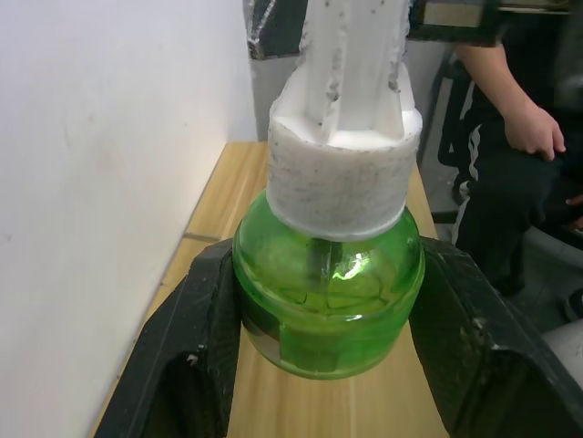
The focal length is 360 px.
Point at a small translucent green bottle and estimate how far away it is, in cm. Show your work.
Position in the image: (326, 305)
Edge pixels: (238, 280), (413, 300)
Apparent size = sqrt((413 - 238)^2 + (300 - 280)^2) = 176 px
Actual size ≈ 3.5 cm
Distance = focal length * actual size / apparent size = 360 * 3.5 / 176 = 7.2 cm
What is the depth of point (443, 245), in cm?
7.9
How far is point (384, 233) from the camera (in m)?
0.07
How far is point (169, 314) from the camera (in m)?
0.06
